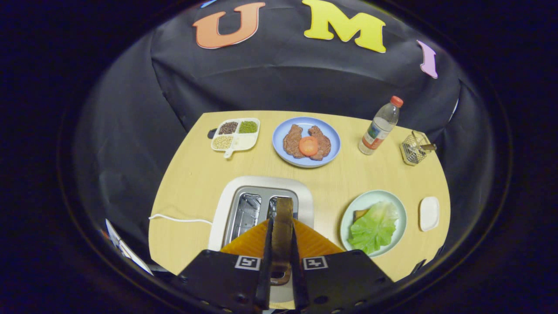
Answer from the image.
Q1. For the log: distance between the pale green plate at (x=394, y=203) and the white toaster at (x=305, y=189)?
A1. 31.1 centimeters

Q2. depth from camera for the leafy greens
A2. 23.3 centimeters

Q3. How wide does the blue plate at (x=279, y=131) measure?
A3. 21.2 centimeters

